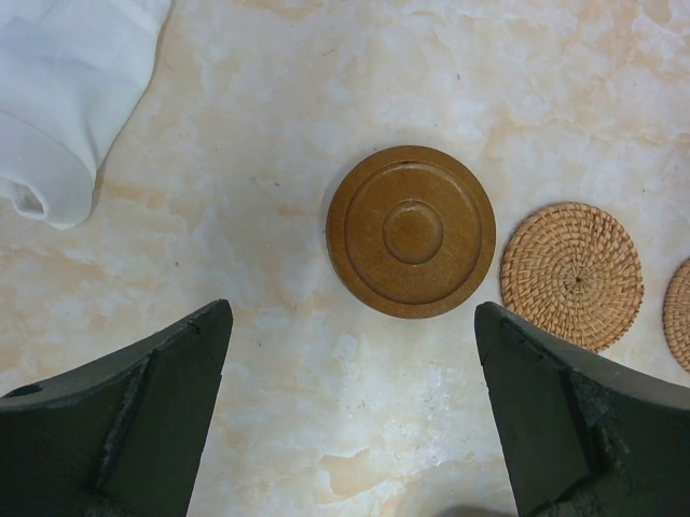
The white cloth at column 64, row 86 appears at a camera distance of 0.226 m.
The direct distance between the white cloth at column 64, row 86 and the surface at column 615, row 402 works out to 0.279 m.
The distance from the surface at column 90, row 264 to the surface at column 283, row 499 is 0.181 m.
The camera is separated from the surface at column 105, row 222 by 0.245 m.
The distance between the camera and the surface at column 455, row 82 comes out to 0.284 m.
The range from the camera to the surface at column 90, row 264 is 0.243 m.
